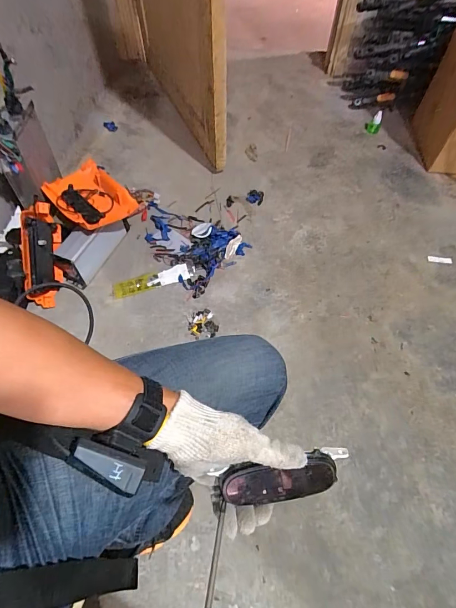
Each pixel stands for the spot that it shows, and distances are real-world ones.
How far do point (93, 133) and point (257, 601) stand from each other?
5.350 ft

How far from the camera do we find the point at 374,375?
2.854 feet

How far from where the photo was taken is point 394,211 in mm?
1202

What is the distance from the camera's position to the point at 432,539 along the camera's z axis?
2.277 ft

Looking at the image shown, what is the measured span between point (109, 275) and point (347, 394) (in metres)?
0.731

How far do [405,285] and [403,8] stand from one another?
48.31 inches

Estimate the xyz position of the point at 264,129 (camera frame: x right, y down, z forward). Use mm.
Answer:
(161, -772, 1541)

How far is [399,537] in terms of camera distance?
69.7 centimetres

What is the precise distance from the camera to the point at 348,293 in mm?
1002

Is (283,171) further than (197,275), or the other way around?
(283,171)

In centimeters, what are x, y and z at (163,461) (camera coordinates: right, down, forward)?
(-7.1, 17.4, 38.4)

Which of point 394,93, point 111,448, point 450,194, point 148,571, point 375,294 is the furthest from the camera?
point 394,93

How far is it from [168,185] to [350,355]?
2.948 ft

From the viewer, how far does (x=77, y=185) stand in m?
1.022

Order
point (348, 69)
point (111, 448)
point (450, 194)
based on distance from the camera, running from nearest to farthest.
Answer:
point (111, 448)
point (450, 194)
point (348, 69)

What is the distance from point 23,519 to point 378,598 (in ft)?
2.222

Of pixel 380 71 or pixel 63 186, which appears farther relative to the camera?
pixel 380 71

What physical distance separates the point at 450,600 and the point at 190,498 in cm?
51.5

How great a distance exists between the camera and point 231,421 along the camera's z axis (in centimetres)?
36.1

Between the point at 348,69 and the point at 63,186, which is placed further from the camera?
the point at 348,69

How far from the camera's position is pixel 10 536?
0.290 metres

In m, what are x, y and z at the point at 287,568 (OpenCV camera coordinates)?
(0.116, 0.514, 0.675)

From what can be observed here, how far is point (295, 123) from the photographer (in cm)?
159.0
